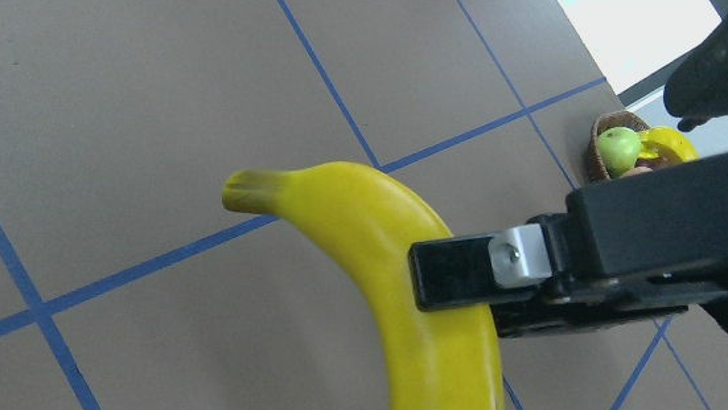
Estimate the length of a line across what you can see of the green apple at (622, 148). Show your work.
Real span: about 6.6 cm
Edge pixels: (603, 158), (640, 139)
Span in pixels = sqrt((640 - 603)^2 + (158 - 139)^2) = 42 px
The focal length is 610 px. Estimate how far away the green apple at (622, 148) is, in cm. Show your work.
Depth = focal length * real span / span in pixels = 610 * 6.6 / 42 = 95.9 cm
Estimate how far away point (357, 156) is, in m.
0.671
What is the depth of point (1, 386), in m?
0.376
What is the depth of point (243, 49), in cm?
63.0
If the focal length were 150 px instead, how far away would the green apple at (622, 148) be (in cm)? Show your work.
Depth = focal length * real span / span in pixels = 150 * 6.6 / 42 = 23.6 cm
